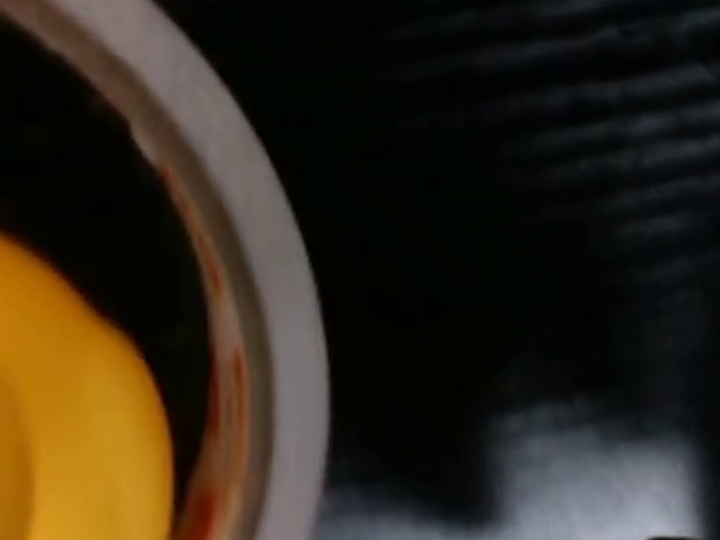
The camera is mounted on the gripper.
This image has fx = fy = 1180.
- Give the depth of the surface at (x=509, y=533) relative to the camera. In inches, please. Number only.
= 6
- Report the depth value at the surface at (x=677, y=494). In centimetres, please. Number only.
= 15
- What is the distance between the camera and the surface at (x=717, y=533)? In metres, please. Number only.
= 0.15
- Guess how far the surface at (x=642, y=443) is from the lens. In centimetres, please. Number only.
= 15
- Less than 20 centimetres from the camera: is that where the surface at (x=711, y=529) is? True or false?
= True.
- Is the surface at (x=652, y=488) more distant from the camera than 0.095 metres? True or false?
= True.
